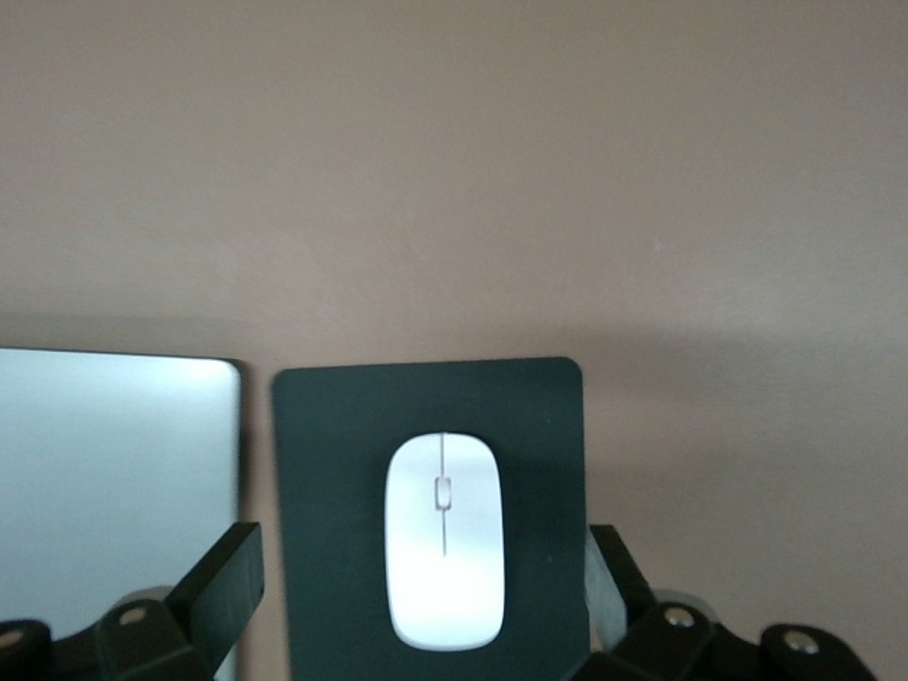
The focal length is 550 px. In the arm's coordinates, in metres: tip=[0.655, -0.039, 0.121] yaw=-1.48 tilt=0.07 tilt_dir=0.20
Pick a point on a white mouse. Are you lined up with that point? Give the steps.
White mouse: at (443, 539)
Where the gripper would land: (440, 466)
Gap right in the image ≈ 0.001 m
Gap up in the image ≈ -0.037 m
Image right, in the arm's axes = (cos(yaw), sin(yaw)) = (cos(-1.48), sin(-1.48)) = (0.091, -0.996)
Image up, in the arm's axes = (-sin(yaw), cos(yaw)) = (0.996, 0.091)
Move = gap right × image right + gap up × image up = 0.001 × (0.091, -0.996) + (-0.037) × (0.996, 0.091) = (-0.037, -0.004) m
New position = tip + move = (0.655, -0.039) + (-0.037, -0.004) = (0.618, -0.043) m
Length of the move = √((-0.037)² + (-0.004)²) = 0.037 m
Lined up (within 0.02 m)? 0.037 ≥ 0.02, so no
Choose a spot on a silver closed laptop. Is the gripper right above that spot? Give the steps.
Silver closed laptop: at (115, 484)
Where the gripper would land: (440, 466)
Gap right in the image ≈ -0.167 m
Gap up in the image ≈ -0.008 m
Image right, in the arm's axes = (cos(yaw), sin(yaw)) = (cos(-1.48), sin(-1.48)) = (0.091, -0.996)
Image up, in the arm's axes = (-sin(yaw), cos(yaw)) = (0.996, 0.091)
Move = gap right × image right + gap up × image up = -0.167 × (0.091, -0.996) + (-0.008) × (0.996, 0.091) = (-0.023, 0.166) m
New position = tip + move = (0.655, -0.039) + (-0.023, 0.166) = (0.632, 0.127) m
Length of the move = √((-0.023)² + 0.166²) = 0.168 m
Lined up (within 0.02 m)? 0.168 ≥ 0.02, so no
